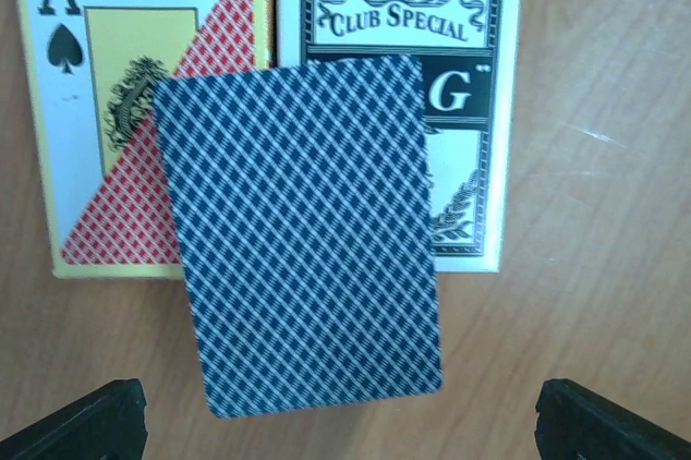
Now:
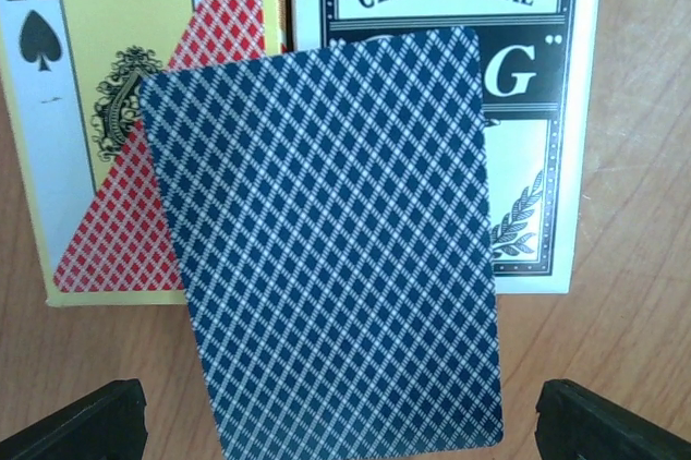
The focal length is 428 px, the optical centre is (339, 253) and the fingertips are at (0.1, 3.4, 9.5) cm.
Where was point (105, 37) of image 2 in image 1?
[122, 48]
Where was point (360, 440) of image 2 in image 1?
[325, 389]
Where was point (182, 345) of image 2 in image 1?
[169, 318]
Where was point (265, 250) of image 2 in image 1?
[251, 225]
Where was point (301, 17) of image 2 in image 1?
[284, 41]
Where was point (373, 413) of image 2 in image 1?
[336, 364]
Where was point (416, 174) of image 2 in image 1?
[373, 168]
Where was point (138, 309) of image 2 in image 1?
[134, 283]
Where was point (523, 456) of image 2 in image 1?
[467, 421]
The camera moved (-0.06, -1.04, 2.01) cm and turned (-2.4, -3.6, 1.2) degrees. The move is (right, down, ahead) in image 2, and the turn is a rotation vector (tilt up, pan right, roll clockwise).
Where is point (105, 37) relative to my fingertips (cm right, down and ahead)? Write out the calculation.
Same point in image 1: (122, 48)
Lens distortion: small
Corrected for the turn = (122, 48) rotated by (2.4, 3.6, -1.2) degrees = (146, 36)
Shift in x = 146 - 105 = 41 px
Pixels from centre = 146 - 339 = -193 px
Depth = (focal length * move right - pixels from centre * move ahead) / shift = (428 * (-0.06) - (-193) * 2.01) / 41 = (-25.68 - (-387.93)) / 41 = 362.25 / 41 = 8.8 cm
Right of the camera = (x - centre x) * depth / focal length = (105 - 339) * 8.8 / 428 = -4.8 cm
Down from the camera = (y - centre y) * depth / focal length = (37 - 253) * 8.8 / 428 = -4.4 cm
From the fingertips = (right, down, depth) - fingertips = (-4.8, -4.4, 8.8) - (0.1, 3.4, 9.5) = (-4.9, -7.8, -0.7) cm
Between the fingers? no
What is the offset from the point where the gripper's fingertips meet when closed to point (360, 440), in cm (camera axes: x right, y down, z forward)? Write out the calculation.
Same point in image 1: (325, 389)
Lens distortion: small
Corrected for the turn = (325, 389) rotated by (2.4, 3.6, -1.2) degrees = (355, 370)
Shift in y = 370 - 440 = -70 px
Pixels from centre = 370 - 253 = 117 px
Depth = (focal length * move down - pixels from centre * move ahead) / shift = (428 * (-1.04) - 117 * 2.01) / (-70) = (-445.12 - 235.17) / (-70) = -680.29 / (-70) = 9.7 cm
Right of the camera = (x - centre x) * depth / focal length = (360 - 339) * 9.7 / 428 = 0.5 cm
Down from the camera = (y - centre y) * depth / focal length = (440 - 253) * 9.7 / 428 = 4.2 cm
From the fingertips = (right, down, depth) - fingertips = (0.5, 4.2, 9.7) - (0.1, 3.4, 9.5) = (0.4, 0.8, 0.2) cm
Between the fingers? yes
